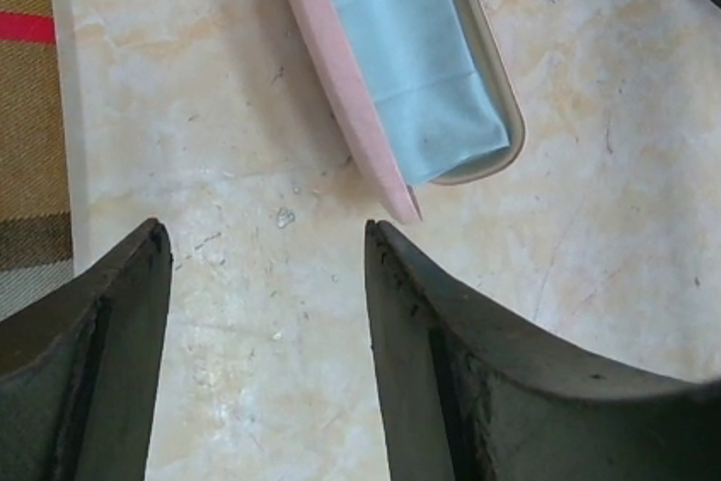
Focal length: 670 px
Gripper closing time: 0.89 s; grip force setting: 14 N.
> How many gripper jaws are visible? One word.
Two
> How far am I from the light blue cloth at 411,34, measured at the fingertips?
Approximately 192 mm.
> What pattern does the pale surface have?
It has a mottled, marble-like pattern in cream and tan.
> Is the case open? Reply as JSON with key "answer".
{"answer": "yes"}
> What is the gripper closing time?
The gripper closing time is 0.89 s.
